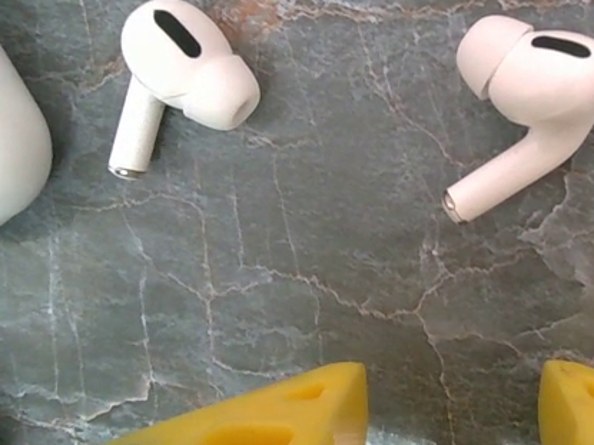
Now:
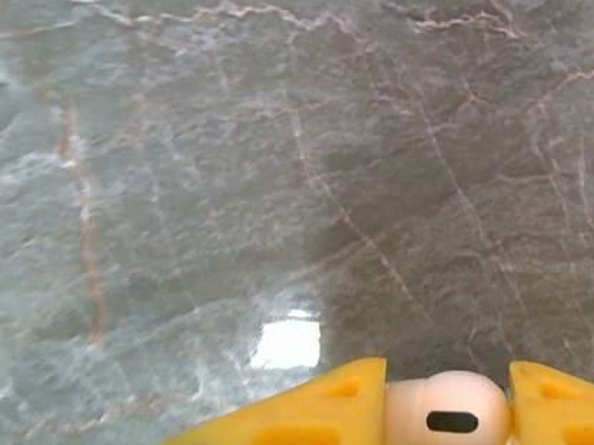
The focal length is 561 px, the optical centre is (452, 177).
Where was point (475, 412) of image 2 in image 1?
moved
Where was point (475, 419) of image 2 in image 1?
moved
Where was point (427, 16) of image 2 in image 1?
out of view
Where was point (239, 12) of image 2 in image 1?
out of view
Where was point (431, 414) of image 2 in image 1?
moved
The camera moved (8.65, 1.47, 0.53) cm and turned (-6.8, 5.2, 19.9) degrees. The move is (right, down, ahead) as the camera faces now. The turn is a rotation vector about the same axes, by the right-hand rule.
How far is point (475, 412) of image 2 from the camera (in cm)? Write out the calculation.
Same point in image 1: it moved, so can't triangulate
Depth by eye ≈ 8.1 cm
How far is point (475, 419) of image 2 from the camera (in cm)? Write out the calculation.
Same point in image 1: it moved, so can't triangulate
Depth by eye ≈ 8.1 cm
